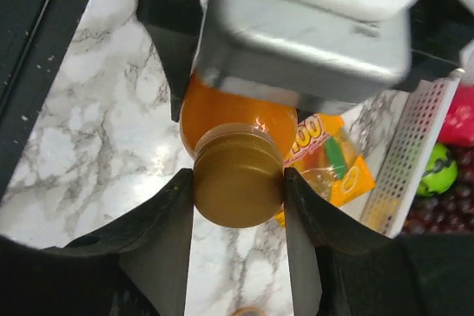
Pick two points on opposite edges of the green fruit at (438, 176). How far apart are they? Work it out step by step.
Real size ~ 6.7 cm
Edges: (431, 195), (449, 150)
Size in pixels = sqrt((449 - 431)**2 + (195 - 150)**2) = 48 px
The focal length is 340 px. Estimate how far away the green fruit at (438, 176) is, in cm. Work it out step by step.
Depth = focal length * real size / size in pixels = 340 * 6.7 / 48 = 47.5 cm
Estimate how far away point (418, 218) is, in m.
0.44
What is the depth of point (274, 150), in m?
0.15
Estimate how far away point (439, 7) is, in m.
0.07
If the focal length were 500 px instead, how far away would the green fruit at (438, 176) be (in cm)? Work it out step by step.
Depth = focal length * real size / size in pixels = 500 * 6.7 / 48 = 69.8 cm
